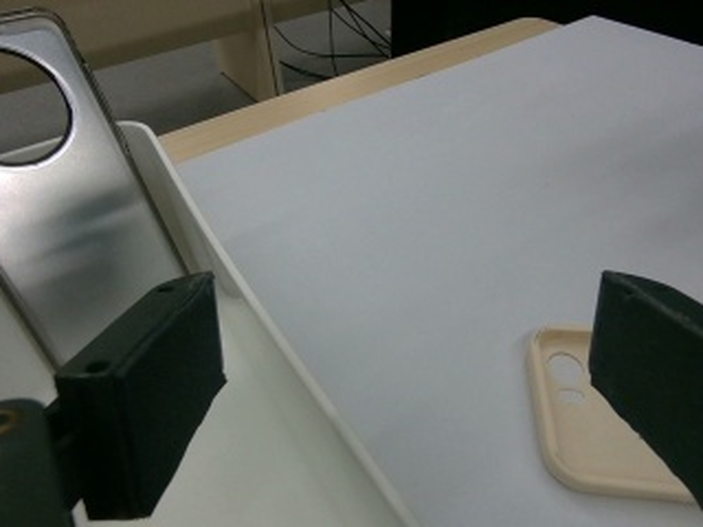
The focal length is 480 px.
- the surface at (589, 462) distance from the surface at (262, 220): 244 millimetres
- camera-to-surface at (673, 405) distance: 75 millimetres
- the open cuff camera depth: Not in frame
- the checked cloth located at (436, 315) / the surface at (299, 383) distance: Not found
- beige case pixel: (574, 429)
